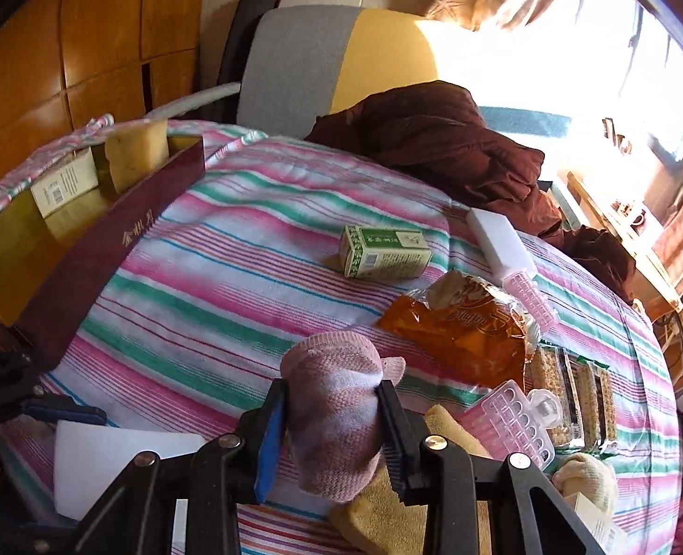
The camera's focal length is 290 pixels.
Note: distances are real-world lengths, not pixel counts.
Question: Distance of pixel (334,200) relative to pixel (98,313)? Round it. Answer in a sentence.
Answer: The Euclidean distance from pixel (98,313) to pixel (334,200) measures 0.25 metres.

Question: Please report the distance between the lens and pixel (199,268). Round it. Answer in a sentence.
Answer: From the look of it, pixel (199,268) is 0.21 metres from the camera.

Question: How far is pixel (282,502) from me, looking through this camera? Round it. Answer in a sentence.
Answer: Pixel (282,502) sits 0.11 metres from the camera.

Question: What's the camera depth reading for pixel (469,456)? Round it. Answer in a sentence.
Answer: Relative to the camera, pixel (469,456) sits at a depth of 0.07 metres.

